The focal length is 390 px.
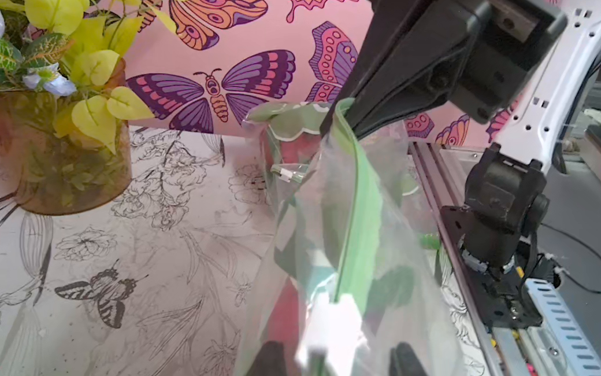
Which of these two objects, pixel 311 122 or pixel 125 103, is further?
pixel 311 122

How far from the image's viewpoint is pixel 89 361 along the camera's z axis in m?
0.40

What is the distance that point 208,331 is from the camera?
42.7 centimetres

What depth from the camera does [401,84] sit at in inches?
6.80

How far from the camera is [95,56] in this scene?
1.394 feet

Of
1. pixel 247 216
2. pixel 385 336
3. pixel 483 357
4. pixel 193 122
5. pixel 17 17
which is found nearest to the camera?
pixel 385 336

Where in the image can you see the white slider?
(329, 336)

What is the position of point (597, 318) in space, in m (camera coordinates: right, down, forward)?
(0.364, 0.148, 0.460)

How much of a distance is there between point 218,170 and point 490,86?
0.52 metres

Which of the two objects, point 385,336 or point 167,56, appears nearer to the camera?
point 385,336

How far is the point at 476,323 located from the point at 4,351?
470 mm

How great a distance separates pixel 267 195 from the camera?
0.60 m

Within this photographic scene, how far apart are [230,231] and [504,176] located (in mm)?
353

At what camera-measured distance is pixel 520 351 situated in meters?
0.43

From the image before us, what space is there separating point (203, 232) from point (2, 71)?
267 millimetres

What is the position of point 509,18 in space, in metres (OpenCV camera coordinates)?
(0.095, -0.072, 0.162)

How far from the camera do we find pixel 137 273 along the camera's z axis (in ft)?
1.57

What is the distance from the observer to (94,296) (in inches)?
17.80
